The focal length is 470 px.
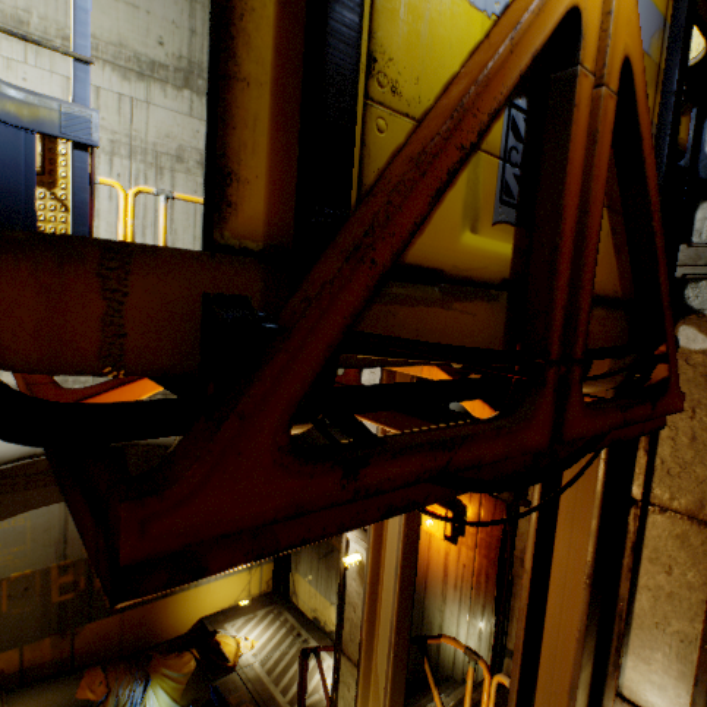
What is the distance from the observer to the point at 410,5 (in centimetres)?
109

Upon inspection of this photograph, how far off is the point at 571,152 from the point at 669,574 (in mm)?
2823

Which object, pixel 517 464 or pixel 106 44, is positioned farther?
pixel 106 44

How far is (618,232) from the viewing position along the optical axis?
1.87 meters

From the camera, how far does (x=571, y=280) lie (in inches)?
56.9

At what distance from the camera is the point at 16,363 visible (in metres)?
0.81

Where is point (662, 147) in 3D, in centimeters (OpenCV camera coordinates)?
(135, -90, 195)

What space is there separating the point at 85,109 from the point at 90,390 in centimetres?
224

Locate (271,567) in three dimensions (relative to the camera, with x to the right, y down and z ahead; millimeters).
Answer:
(-2018, 5415, 12024)

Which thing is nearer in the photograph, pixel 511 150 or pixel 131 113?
pixel 511 150

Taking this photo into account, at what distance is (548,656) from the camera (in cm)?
339

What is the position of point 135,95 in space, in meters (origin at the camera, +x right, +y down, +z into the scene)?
(-3.93, -4.70, 8.94)

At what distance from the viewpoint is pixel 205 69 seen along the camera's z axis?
9.59 m

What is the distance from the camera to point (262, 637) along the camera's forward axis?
10422 mm

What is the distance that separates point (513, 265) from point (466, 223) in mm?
264

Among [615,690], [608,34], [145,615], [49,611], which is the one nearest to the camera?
[608,34]

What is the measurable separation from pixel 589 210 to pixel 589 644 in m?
3.08

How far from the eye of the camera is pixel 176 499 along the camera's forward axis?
0.75m

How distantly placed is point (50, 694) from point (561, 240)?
10963 mm

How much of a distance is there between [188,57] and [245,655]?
12016 mm

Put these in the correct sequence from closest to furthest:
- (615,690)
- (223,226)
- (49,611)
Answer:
(223,226)
(615,690)
(49,611)

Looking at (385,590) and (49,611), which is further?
(49,611)

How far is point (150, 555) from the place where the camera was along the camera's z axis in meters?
0.74
